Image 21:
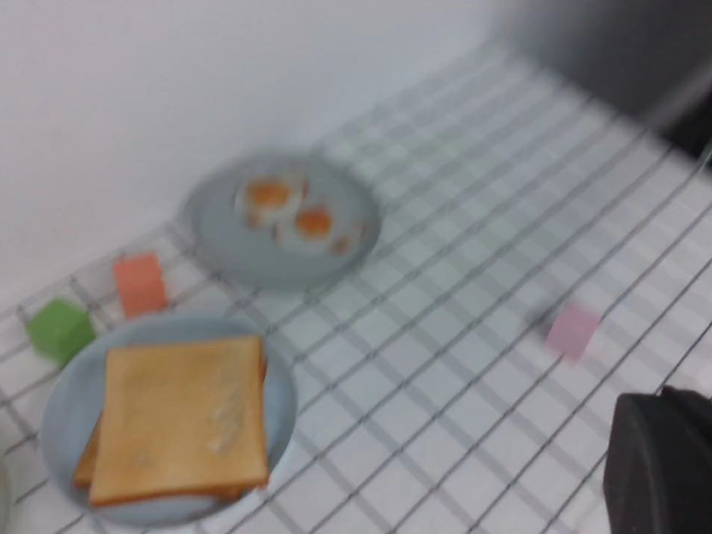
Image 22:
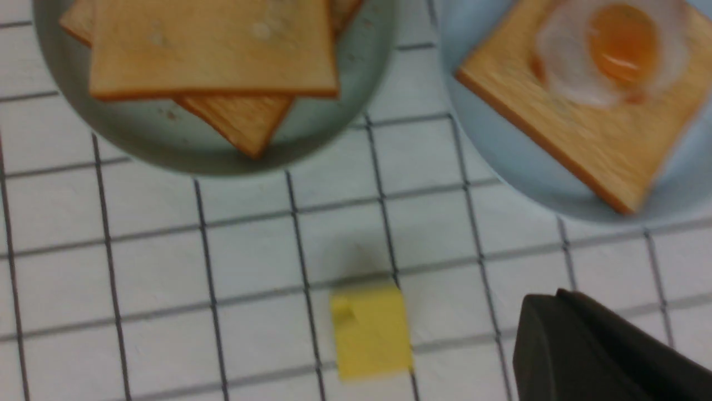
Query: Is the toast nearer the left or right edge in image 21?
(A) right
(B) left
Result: (B)
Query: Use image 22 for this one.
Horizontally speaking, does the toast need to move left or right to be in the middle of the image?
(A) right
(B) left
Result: (B)
